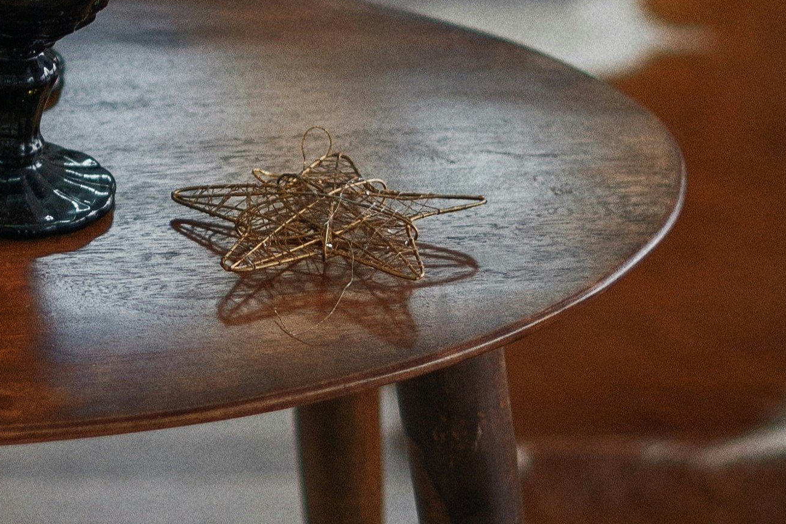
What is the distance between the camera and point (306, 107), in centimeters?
Somewhere near 159.8 centimeters.
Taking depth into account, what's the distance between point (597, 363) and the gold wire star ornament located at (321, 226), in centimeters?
It comes to 65.5 centimeters.
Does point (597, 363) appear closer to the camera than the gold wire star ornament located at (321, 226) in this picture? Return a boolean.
false
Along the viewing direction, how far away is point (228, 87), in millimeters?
About 1614 millimeters.
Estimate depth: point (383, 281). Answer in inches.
Point (383, 281) sits about 58.9 inches away.
